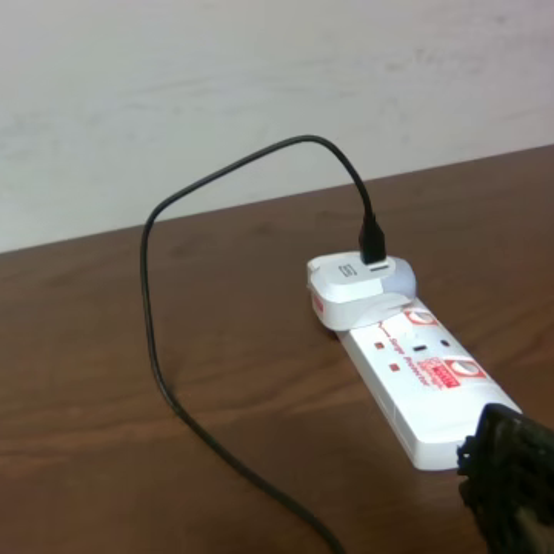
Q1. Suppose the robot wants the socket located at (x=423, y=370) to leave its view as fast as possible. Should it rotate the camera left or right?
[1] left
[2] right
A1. [1]

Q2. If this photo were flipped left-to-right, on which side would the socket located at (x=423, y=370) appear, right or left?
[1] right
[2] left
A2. [2]

